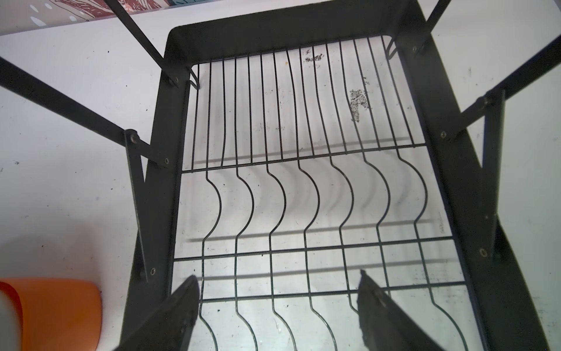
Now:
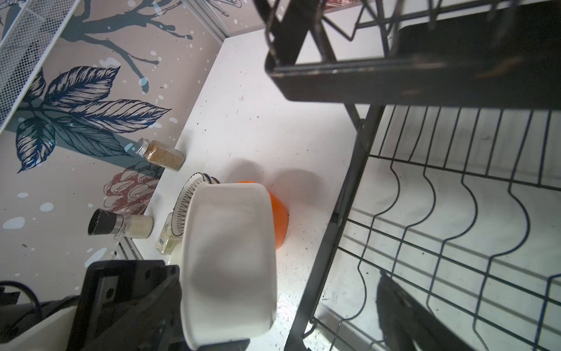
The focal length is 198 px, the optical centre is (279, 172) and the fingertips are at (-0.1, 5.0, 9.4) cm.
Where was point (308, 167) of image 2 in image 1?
[117, 213]
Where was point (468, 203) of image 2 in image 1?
[278, 189]
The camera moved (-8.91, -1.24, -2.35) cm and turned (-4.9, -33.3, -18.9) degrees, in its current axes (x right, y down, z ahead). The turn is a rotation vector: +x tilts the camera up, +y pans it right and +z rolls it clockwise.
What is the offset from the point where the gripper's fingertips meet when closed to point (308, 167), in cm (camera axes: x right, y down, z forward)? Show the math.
Match in image 1: (117, 213)
Lens distortion: small
Without the rotation = (117, 213) rotated by (4.9, 33.3, 18.9) degrees = (256, 163)
Parallax in x = 256 − 308 = -52 px
Pixels from centre = 256 − 279 = -23 px
Depth = (focal length × move right − pixels from centre × move ahead) / parallax = (198 × (-8.91) − (-23) × (-2.35)) / (-52) = (-1764.18 − 54.05) / (-52) = -1818.23 / (-52) = 35.0 cm
Right of the camera = (x − centre x) × depth / focal length = (308 − 279) × 35.0 / 198 = 5.1 cm
Down from the camera = (y − centre y) × depth / focal length = (167 − 172) × 35.0 / 198 = -0.9 cm
From the fingertips = (right, down, depth) − fingertips = (5.1, -0.9, 35.0) − (-0.1, 5.0, 9.4) = (5.2, -5.9, 25.6) cm
Would the fingertips close on that exact spot? no
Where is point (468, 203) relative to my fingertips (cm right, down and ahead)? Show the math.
Match in image 1: (278, 189)
Lens distortion: small
Without the rotation = (278, 189) rotated by (4.9, 33.3, 18.9) degrees = (401, 194)
Parallax in x = 401 − 468 = -67 px
Pixels from centre = 401 − 279 = 122 px
Depth = (focal length × move right − pixels from centre × move ahead) / parallax = (198 × (-8.91) − 122 × (-2.35)) / (-67) = (-1764.18 − (-286.7)) / (-67) = -1477.48 / (-67) = 22.1 cm
Right of the camera ≈ 21.2 cm
Down from the camera ≈ 3.2 cm
From the fingertips = (right, down, depth) − fingertips = (21.2, 3.2, 22.1) − (-0.1, 5.0, 9.4) = (21.3, -1.8, 12.7) cm
Would the fingertips close on that exact spot? no
